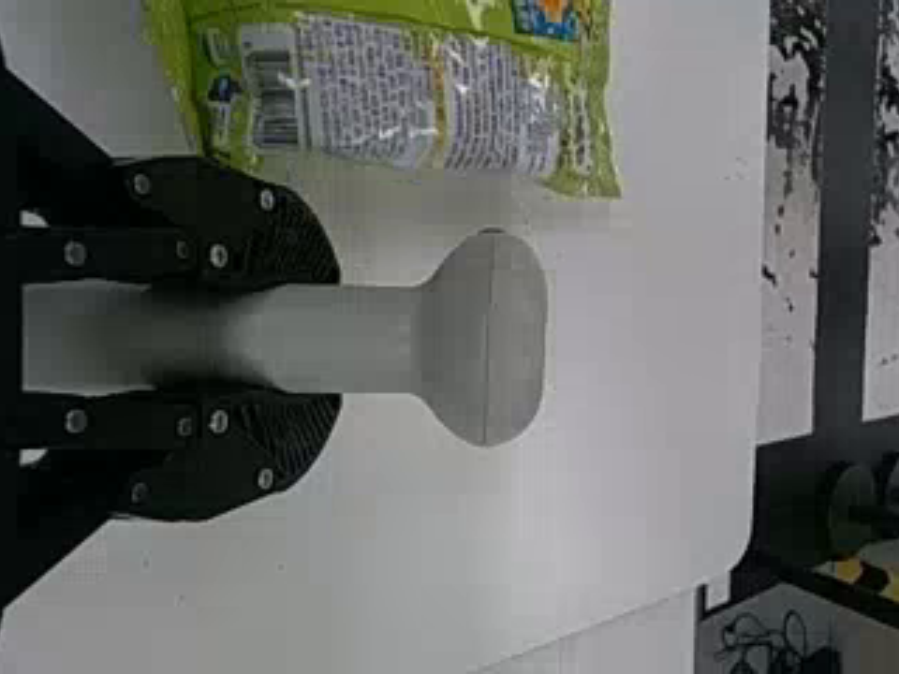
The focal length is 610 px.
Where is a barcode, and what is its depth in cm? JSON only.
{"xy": [276, 133], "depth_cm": 22.3}
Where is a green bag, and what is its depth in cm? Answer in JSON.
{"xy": [453, 85], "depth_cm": 25.6}
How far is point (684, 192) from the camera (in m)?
0.42
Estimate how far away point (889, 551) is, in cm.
206.7
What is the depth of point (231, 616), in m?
0.27
